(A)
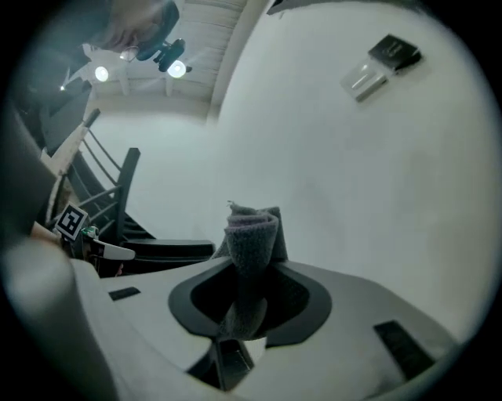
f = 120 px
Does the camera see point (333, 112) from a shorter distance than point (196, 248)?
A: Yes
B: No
A
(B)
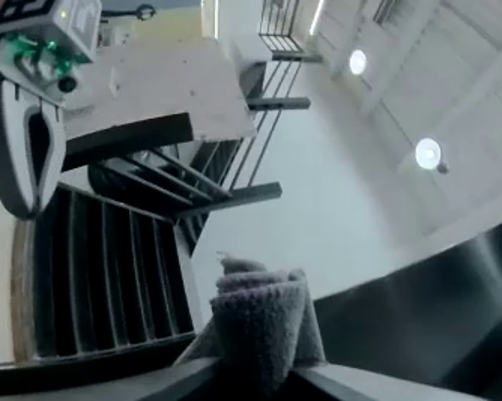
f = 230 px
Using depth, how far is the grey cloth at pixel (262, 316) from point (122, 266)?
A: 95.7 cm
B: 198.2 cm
B
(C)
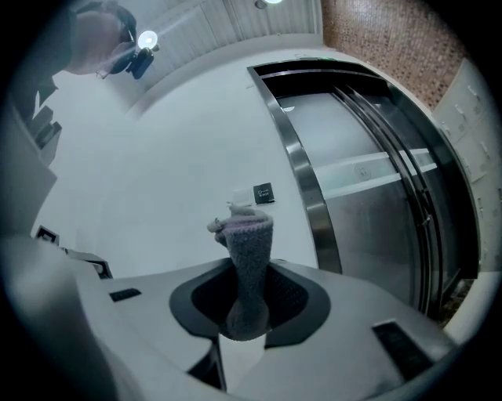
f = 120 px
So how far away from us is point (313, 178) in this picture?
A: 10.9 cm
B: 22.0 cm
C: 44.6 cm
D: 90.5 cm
C
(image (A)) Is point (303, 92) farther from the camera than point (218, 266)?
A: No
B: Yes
B
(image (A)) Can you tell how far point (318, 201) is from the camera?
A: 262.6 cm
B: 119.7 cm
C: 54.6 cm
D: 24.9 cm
D
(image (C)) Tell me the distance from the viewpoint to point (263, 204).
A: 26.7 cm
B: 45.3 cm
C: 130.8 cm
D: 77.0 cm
B
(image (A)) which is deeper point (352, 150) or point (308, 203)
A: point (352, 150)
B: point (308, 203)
B
